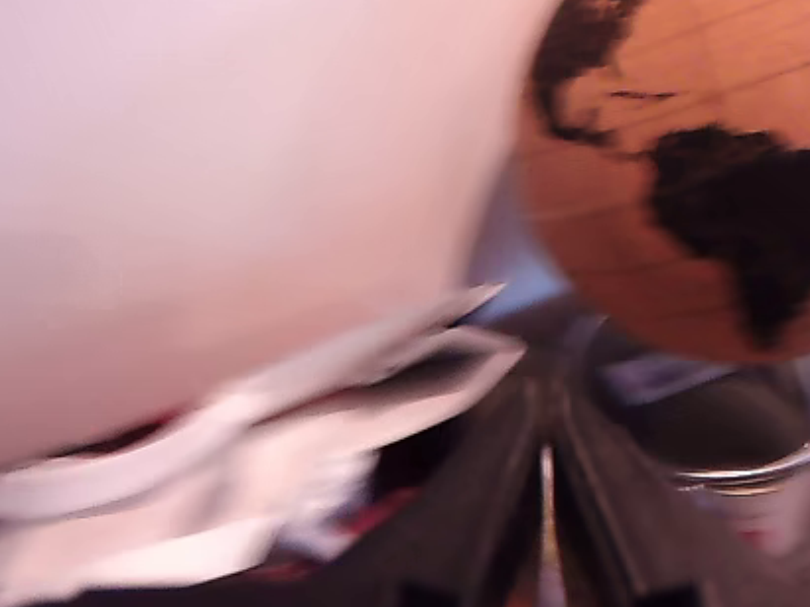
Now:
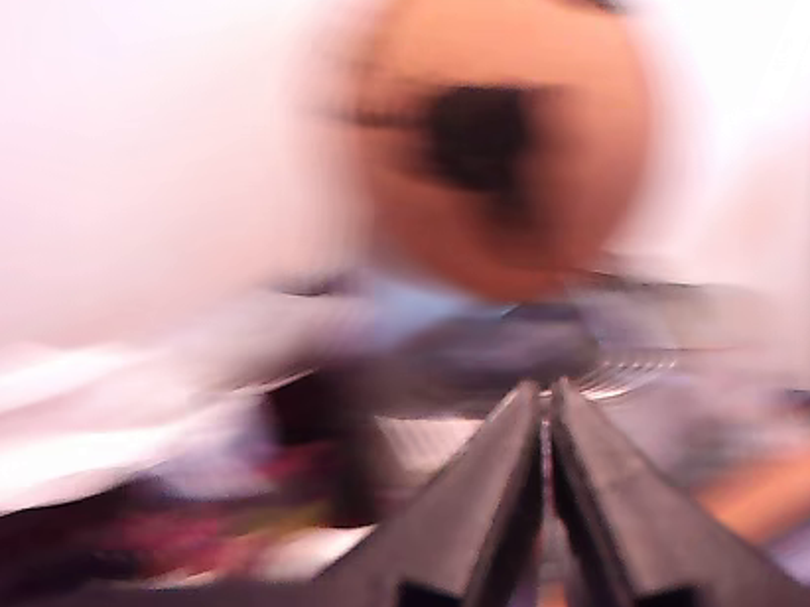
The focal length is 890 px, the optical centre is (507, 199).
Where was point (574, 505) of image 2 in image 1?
on the gripper
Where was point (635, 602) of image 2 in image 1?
on the gripper
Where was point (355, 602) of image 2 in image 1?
on the gripper
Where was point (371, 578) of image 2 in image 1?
on the gripper
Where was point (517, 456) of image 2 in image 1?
on the gripper
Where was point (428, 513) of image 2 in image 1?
on the gripper
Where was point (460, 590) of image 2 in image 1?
on the gripper
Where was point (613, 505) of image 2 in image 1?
on the gripper
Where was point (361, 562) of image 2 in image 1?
on the gripper
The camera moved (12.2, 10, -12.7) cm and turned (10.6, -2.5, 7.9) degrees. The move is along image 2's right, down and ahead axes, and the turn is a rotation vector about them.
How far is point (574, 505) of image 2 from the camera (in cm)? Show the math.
Match in image 1: it moves with the camera, so can't triangulate
Depth ≈ 10.3 cm
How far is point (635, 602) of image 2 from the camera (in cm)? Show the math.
Match in image 1: it moves with the camera, so can't triangulate
Depth ≈ 7.4 cm
